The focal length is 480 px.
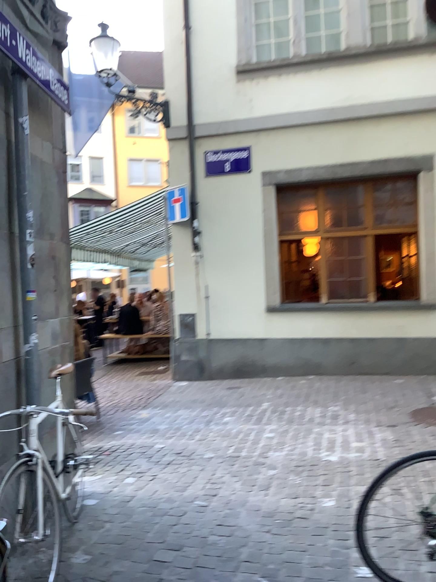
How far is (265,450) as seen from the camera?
4.17 metres

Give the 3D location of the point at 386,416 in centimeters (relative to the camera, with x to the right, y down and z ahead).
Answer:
(174, 135, 497)

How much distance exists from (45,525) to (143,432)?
2903 mm

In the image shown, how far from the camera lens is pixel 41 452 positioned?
7.34 feet

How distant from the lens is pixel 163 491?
335 centimetres

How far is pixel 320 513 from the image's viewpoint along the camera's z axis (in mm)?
2898

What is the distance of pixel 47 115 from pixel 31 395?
71.3 inches

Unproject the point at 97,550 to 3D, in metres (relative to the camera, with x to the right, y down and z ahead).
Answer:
(-0.64, 1.42, 2.59)

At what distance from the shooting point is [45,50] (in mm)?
3268

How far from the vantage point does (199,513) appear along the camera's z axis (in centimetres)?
298

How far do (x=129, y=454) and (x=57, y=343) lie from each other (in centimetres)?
156

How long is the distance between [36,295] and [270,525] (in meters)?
1.98

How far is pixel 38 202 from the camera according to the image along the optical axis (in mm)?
3072

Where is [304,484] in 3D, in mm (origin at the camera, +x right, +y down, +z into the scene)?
(606, 1386, 3357)

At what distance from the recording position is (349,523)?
2801 millimetres

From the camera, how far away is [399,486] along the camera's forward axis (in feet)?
10.5

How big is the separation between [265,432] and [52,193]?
2980 mm
